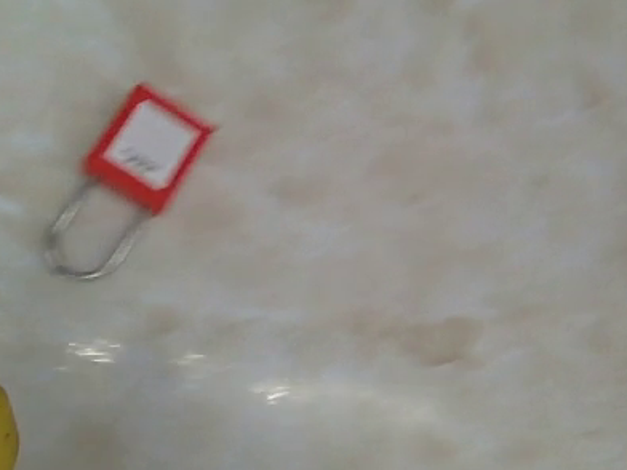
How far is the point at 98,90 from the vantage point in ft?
0.923

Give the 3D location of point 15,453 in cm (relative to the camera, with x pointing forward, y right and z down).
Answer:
(9.9, -4.6, 3.4)

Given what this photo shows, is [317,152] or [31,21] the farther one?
[317,152]

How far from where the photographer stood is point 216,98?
0.303 metres

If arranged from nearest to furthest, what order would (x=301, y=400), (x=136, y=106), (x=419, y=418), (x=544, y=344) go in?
(x=136, y=106), (x=301, y=400), (x=419, y=418), (x=544, y=344)

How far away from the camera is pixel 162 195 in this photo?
268mm

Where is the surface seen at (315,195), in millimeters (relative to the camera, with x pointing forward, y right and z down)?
(317, 1, -20)

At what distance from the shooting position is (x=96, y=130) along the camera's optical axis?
0.279m

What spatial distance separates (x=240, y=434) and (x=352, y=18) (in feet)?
0.724

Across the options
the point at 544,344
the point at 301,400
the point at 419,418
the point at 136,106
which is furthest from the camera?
the point at 544,344

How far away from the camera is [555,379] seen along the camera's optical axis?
361mm

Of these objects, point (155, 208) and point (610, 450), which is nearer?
point (155, 208)

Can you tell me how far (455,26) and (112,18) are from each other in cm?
19.6

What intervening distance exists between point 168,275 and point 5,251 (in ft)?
0.221

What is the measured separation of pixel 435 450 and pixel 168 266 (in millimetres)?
164

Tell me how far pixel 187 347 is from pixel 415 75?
191 mm

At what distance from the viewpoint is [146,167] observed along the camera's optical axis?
0.266 meters

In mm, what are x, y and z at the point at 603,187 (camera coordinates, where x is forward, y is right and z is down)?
(396, 185, -30)

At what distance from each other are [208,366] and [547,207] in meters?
0.221

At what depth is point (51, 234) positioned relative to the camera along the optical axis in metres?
0.267

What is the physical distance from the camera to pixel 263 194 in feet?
1.004

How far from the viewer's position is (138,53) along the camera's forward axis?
0.290 m

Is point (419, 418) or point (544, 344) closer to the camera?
point (419, 418)
